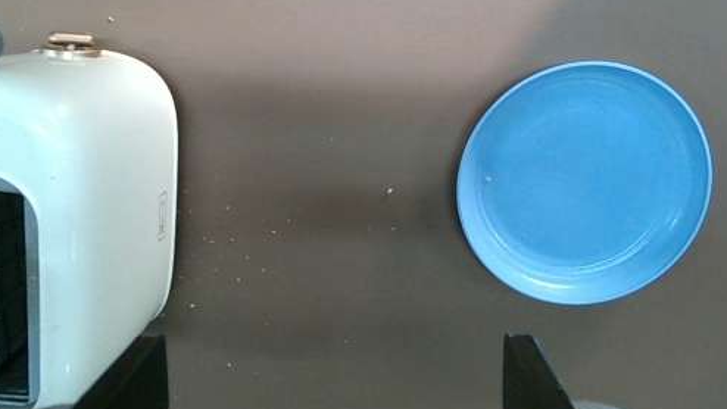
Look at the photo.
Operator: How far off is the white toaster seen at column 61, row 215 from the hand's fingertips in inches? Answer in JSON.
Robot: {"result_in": 8.3}
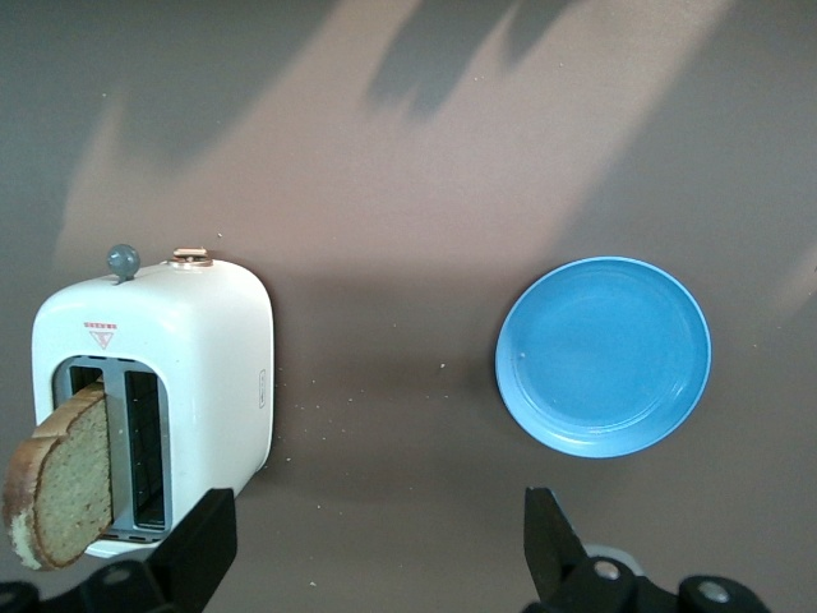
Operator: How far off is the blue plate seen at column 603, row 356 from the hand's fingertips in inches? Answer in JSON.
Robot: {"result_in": 14.9}
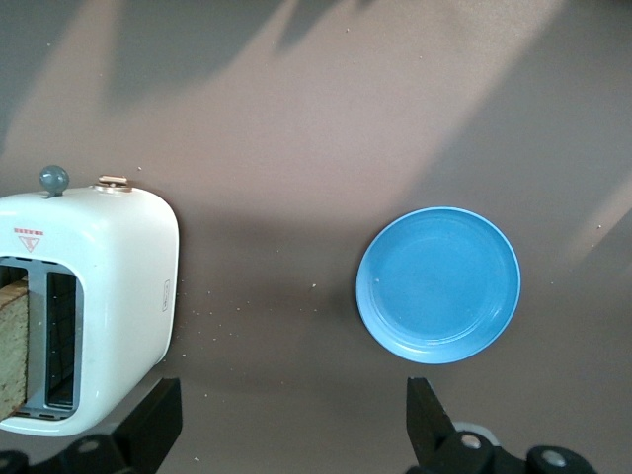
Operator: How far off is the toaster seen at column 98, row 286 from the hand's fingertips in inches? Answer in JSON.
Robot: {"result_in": 9.5}
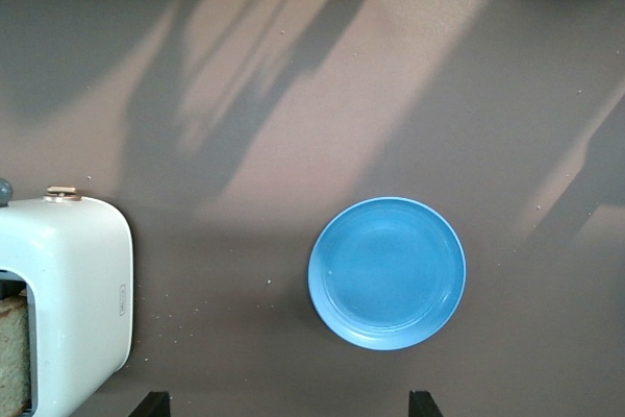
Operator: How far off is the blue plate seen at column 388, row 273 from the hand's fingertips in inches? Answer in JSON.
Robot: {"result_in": 14.9}
